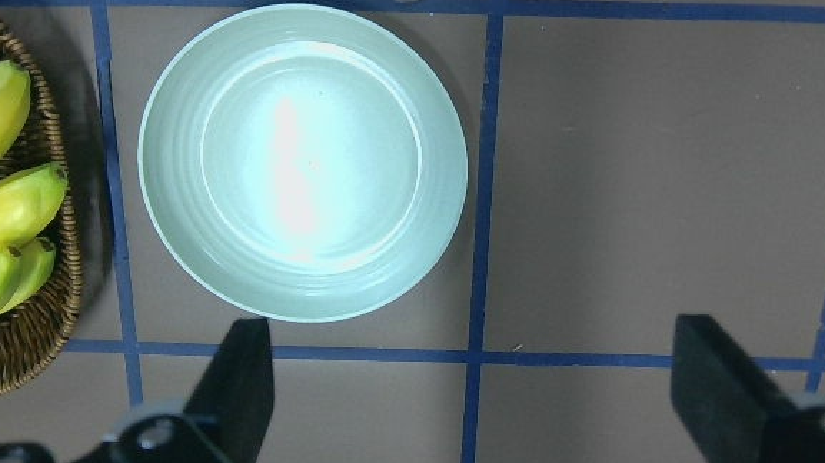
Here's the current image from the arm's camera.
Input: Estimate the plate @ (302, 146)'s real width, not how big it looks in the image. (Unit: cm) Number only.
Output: 19.6
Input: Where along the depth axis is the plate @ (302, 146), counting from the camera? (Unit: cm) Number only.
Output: 41.7
